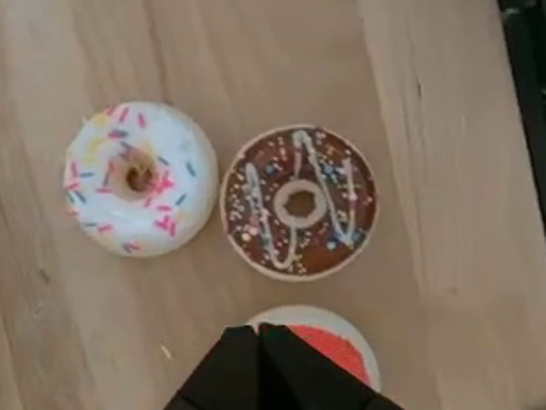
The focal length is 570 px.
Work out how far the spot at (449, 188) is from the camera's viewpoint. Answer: 20.1 centimetres.
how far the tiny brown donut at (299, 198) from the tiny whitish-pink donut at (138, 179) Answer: 5.0 centimetres.
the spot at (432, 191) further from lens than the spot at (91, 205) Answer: Yes.
